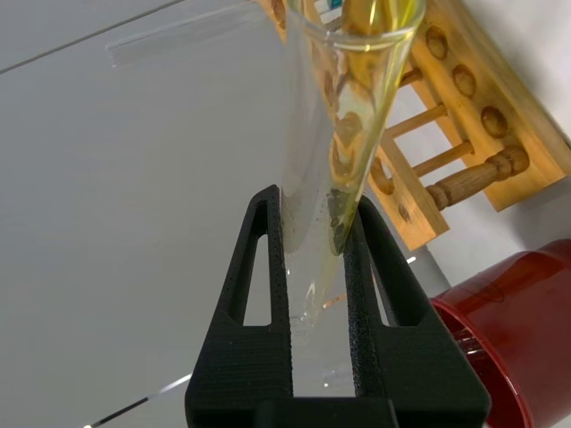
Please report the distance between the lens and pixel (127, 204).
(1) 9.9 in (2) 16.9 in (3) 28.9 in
(2) 16.9 in

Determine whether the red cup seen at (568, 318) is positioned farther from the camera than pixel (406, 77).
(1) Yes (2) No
(2) No

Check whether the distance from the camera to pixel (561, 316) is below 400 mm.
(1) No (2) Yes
(2) Yes

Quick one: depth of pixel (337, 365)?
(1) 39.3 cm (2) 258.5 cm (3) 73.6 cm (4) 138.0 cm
(1) 39.3 cm

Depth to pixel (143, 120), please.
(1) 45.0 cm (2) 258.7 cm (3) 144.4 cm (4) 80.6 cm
(1) 45.0 cm

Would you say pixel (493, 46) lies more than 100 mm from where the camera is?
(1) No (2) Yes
(2) Yes

